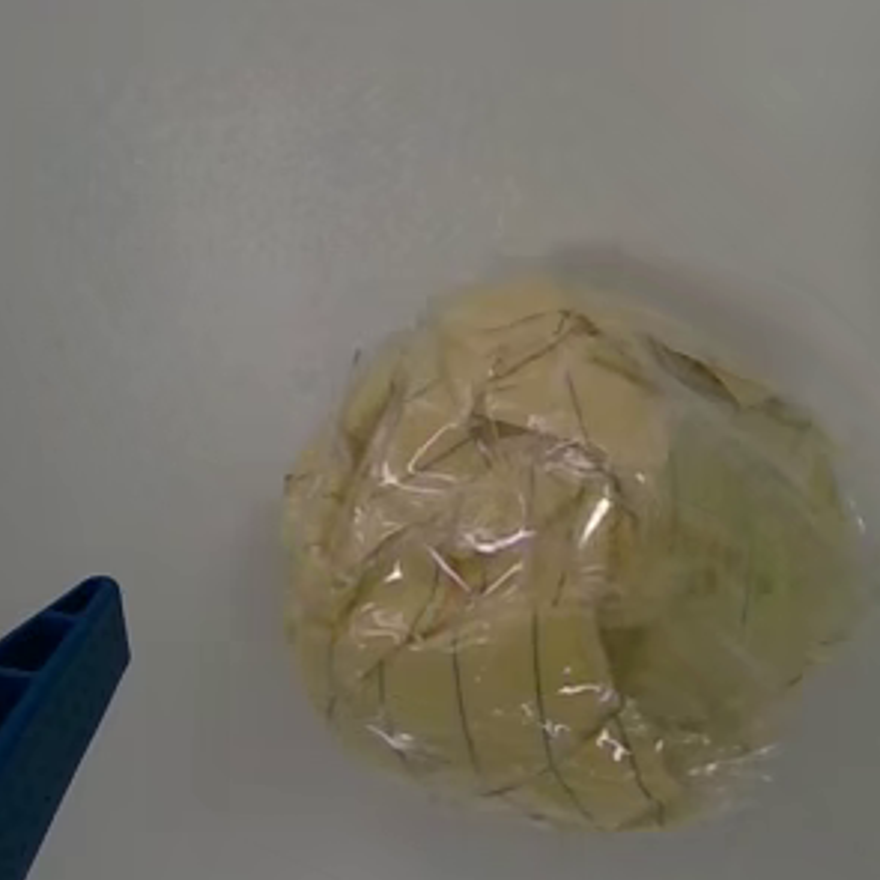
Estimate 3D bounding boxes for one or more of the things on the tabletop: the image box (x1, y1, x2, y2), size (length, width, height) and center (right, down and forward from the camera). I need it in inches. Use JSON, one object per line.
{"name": "yellow plastic-wrapped ball", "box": [286, 277, 862, 829], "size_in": [2.2, 2.1, 2.3], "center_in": [0.6, 0.3, 5.6]}

